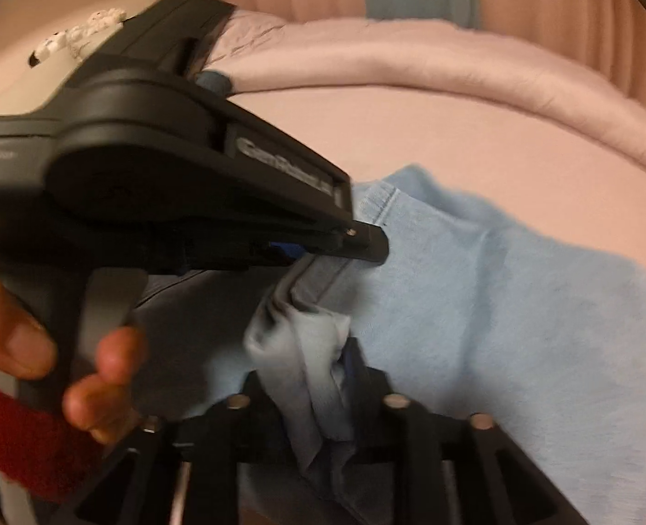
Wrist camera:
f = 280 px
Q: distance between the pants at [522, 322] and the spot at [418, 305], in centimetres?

5.2 cm.

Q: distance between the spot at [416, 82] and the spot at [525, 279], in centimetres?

38.8 cm.

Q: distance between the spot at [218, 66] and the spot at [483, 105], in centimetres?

55.1 cm.

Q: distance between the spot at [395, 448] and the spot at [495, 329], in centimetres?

7.7 cm.

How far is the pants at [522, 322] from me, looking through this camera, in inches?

4.1 in.

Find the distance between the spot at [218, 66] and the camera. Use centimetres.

49.9 cm.

